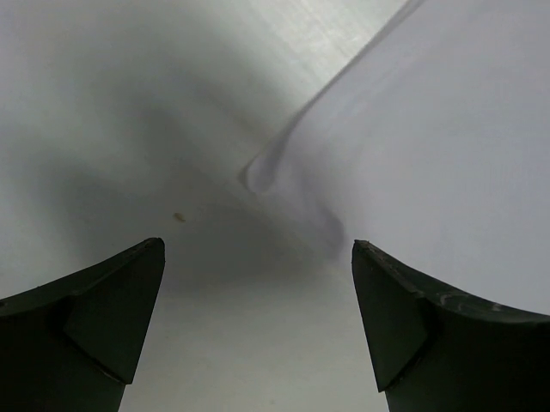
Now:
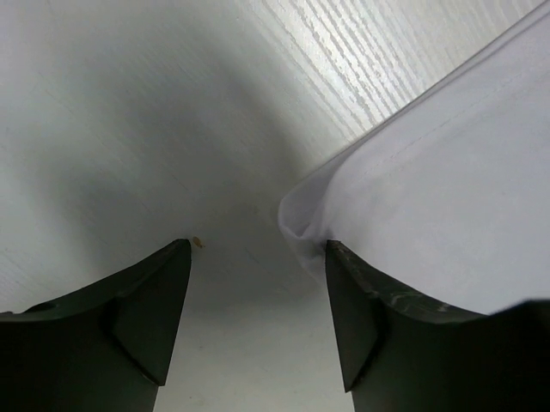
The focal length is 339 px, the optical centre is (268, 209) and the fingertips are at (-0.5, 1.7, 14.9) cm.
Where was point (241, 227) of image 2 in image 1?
[216, 198]
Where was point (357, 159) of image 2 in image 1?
[309, 121]
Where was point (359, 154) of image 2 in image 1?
[309, 117]
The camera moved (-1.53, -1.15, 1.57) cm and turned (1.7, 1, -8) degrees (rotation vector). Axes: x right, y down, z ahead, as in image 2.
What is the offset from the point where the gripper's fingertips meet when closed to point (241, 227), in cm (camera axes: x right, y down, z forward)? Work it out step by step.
Same point in image 1: (216, 198)
Lens distortion: small
Corrected for the turn = (216, 198) rotated by (-1.7, -1, 8) degrees = (211, 200)
Disparity in x = 211 − 241 = -30 px
Pixels from centre = 211 − 268 = -57 px
Depth = (focal length × move right − pixels from centre × move ahead) / disparity = (339 × (-1.53) − (-57) × 1.57) / (-30) = (-518.67 − (-89.49)) / (-30) = -429.18 / (-30) = 14.3 cm
Right of the camera = (x − centre x) × depth / focal length = (241 − 268) × 14.3 / 339 = -1.1 cm
Down from the camera = (y − centre y) × depth / focal length = (227 − 209) × 14.3 / 339 = 0.8 cm
From the fingertips = (right, down, depth) − fingertips = (-1.1, 0.8, 14.3) − (-0.5, 1.7, 14.9) = (-0.6, -0.9, -0.6) cm
Between the fingers? maybe
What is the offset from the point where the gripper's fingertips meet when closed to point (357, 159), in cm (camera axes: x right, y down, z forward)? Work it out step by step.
Same point in image 1: (309, 121)
Lens distortion: small
Corrected for the turn = (309, 121) rotated by (-1.7, -1, 8) degrees = (314, 138)
Disparity in x = 314 − 357 = -43 px
Pixels from centre = 314 − 268 = 46 px
Depth = (focal length × move right − pixels from centre × move ahead) / disparity = (339 × (-1.53) − 46 × 1.57) / (-43) = (-518.67 − 72.22) / (-43) = -590.89 / (-43) = 13.7 cm
Right of the camera = (x − centre x) × depth / focal length = (357 − 268) × 13.7 / 339 = 3.6 cm
Down from the camera = (y − centre y) × depth / focal length = (159 − 209) × 13.7 / 339 = -2.0 cm
From the fingertips = (right, down, depth) − fingertips = (3.6, -2.0, 13.7) − (-0.5, 1.7, 14.9) = (4.1, -3.7, -1.2) cm
Between the fingers? no
